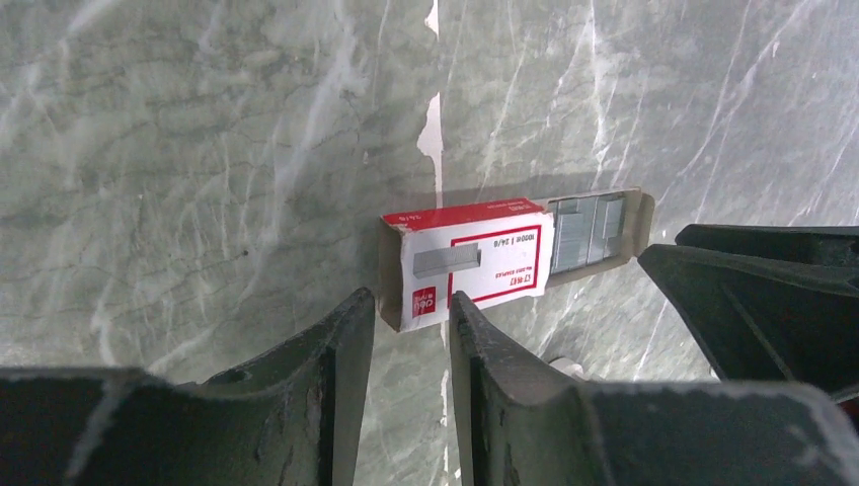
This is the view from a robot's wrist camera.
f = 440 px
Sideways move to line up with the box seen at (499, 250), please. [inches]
right 1.3 inches
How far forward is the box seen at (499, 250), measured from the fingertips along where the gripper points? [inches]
0.8 inches
